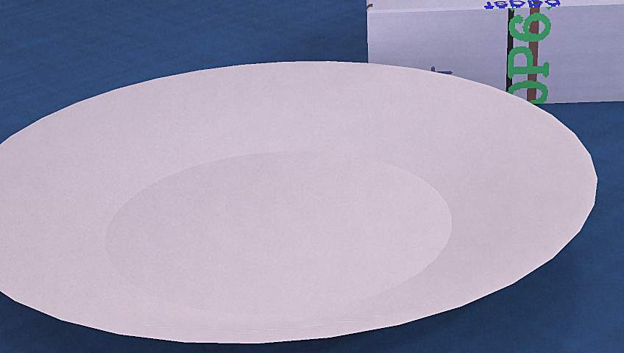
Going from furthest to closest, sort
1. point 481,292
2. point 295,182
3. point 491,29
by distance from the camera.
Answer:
point 491,29
point 295,182
point 481,292

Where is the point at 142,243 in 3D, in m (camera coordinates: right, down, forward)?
(-0.044, 0.017, 0.289)

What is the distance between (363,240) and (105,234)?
0.223ft

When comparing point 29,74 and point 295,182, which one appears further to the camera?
point 29,74

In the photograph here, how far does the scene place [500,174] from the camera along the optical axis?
0.983ft

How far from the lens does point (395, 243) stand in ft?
0.927

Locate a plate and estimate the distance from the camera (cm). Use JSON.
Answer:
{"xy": [284, 201], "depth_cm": 30.7}

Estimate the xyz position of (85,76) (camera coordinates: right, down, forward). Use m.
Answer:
(-0.085, -0.038, 0.419)

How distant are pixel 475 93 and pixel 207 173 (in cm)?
8.3

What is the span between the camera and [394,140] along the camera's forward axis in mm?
332

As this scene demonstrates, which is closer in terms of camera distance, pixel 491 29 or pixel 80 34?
pixel 491 29

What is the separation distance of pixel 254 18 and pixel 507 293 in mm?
239

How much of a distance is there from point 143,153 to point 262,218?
0.051 meters

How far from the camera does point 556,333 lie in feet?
0.821

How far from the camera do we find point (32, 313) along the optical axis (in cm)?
26.8

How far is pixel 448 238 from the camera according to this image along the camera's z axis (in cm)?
28.4

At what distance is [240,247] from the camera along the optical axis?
285 mm

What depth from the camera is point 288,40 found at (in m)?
0.446
